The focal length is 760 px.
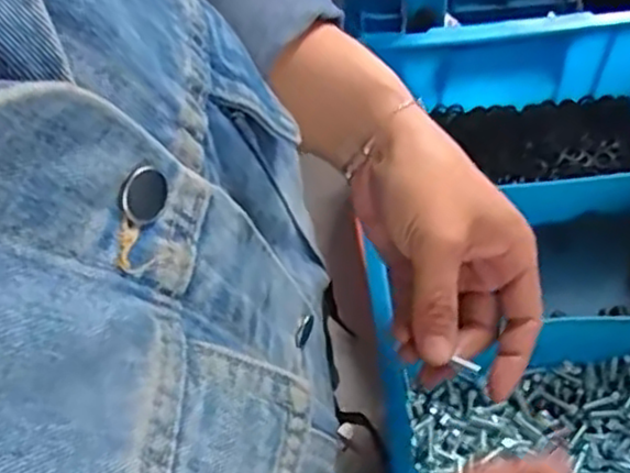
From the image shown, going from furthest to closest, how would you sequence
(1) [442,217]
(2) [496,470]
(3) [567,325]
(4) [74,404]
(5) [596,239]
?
1. (5) [596,239]
2. (3) [567,325]
3. (1) [442,217]
4. (2) [496,470]
5. (4) [74,404]

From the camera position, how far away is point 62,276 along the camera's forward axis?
0.195 m

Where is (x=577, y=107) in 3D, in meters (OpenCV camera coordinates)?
(0.206, -0.100, 0.598)

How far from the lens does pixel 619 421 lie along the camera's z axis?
488mm

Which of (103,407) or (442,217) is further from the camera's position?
(442,217)

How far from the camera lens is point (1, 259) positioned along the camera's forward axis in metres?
0.182

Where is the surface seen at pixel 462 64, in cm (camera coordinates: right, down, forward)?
(10.8, -12.4, 56.3)

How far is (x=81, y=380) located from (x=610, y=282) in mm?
448

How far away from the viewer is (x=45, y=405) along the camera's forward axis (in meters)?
0.184

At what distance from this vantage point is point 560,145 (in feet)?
1.890

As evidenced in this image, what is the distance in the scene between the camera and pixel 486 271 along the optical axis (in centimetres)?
38.0

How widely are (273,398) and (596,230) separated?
0.400 meters

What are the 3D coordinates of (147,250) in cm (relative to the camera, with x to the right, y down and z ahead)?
(-4.7, 0.4, 21.9)

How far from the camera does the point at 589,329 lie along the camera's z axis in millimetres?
476

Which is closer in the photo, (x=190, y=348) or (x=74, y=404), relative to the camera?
(x=74, y=404)

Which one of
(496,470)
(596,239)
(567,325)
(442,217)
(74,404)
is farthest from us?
(596,239)

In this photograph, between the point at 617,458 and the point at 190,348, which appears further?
the point at 617,458

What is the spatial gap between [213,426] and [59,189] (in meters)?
0.081

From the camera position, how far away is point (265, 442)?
23.7 cm

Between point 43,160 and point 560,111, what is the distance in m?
0.489

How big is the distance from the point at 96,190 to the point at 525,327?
24.6 cm

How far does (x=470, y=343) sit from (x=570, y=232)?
0.228 meters

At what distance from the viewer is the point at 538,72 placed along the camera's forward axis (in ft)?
1.912
